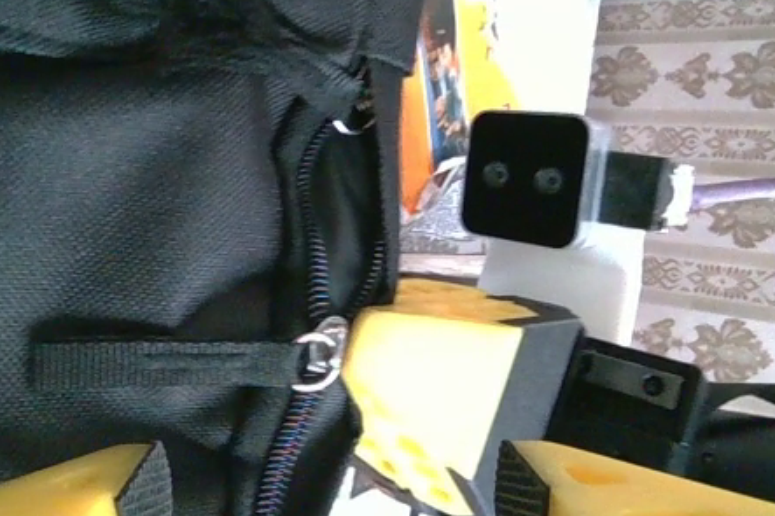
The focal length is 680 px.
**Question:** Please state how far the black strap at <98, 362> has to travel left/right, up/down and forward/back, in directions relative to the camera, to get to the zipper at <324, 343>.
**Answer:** 1.6 inches to the right, then 0.0 inches up, then 0.7 inches forward

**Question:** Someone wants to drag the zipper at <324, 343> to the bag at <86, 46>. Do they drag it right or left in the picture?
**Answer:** Left

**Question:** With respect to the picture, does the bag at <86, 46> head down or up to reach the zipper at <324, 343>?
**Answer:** Down

